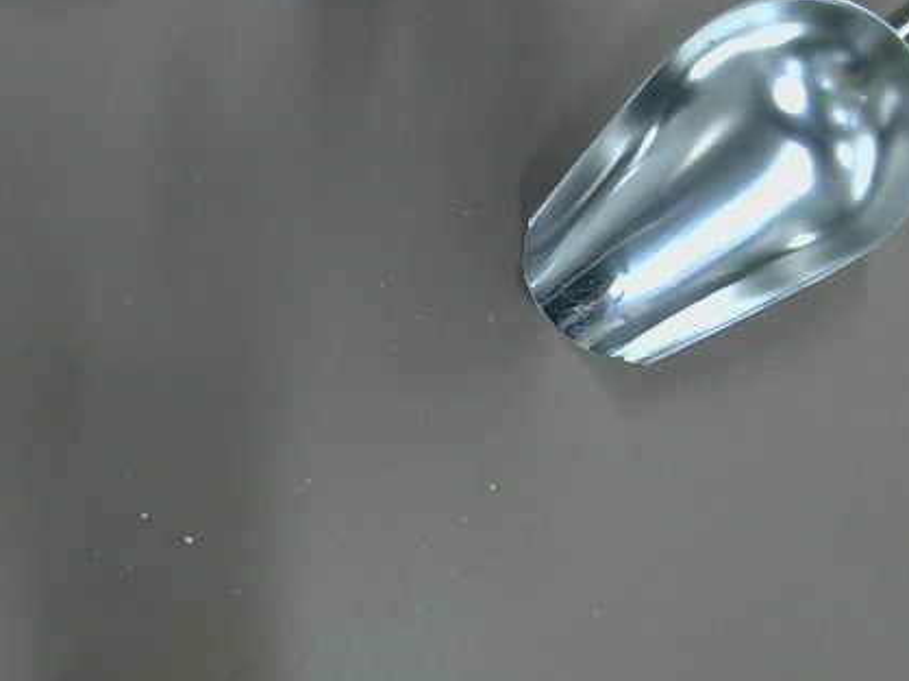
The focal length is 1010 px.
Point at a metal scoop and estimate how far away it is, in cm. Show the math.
Location: (777, 146)
Edge pixels: (718, 16), (848, 262)
Size in pixels = √((848 - 718)² + (262 - 16)²) = 278 px
Real size ≈ 9.9 cm
Distance from the camera = focal length × real size / size in pixels = 1010 × 9.9 / 278 = 36.0 cm
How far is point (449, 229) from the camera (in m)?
0.39
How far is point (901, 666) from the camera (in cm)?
37.9
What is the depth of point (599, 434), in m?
0.39
